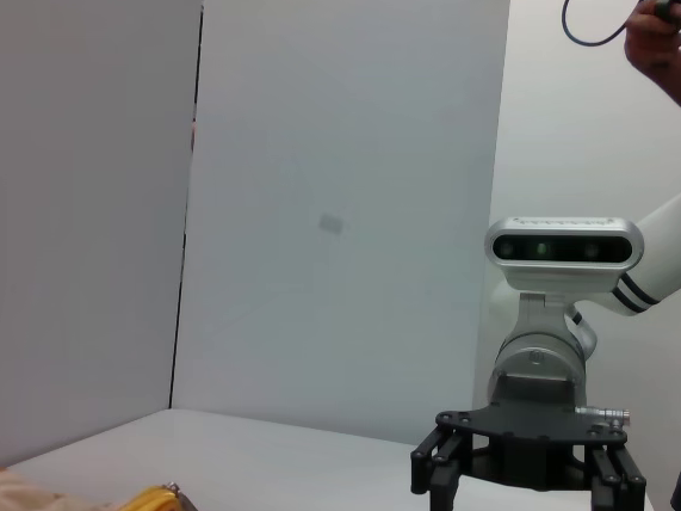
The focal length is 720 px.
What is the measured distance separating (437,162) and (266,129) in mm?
232

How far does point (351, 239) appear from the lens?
3.064ft

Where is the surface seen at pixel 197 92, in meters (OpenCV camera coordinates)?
(-0.191, -0.217, 0.979)

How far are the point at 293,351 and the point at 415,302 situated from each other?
178mm

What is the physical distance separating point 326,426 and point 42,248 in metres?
0.43

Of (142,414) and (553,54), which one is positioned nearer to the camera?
(142,414)

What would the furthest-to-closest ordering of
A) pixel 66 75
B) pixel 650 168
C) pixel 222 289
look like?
pixel 650 168 → pixel 222 289 → pixel 66 75

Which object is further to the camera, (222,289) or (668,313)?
(668,313)

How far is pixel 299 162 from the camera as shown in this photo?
0.95m

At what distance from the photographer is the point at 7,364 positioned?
2.255ft

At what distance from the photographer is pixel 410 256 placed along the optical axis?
0.91m

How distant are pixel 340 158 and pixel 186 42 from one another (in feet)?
0.79

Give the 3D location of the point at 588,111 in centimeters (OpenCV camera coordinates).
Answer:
(55.4, -32.1, 163.5)

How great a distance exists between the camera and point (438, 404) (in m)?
0.90

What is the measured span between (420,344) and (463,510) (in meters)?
0.27

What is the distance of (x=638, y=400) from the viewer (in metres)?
1.66

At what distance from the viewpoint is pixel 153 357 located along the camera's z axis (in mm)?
937

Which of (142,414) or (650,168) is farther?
(650,168)

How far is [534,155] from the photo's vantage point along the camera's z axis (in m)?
1.68

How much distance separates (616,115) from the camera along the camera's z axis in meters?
1.62

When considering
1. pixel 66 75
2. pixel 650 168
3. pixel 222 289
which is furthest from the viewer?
pixel 650 168

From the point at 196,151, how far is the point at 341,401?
389mm

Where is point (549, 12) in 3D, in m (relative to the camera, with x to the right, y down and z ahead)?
(0.472, -0.549, 1.661)
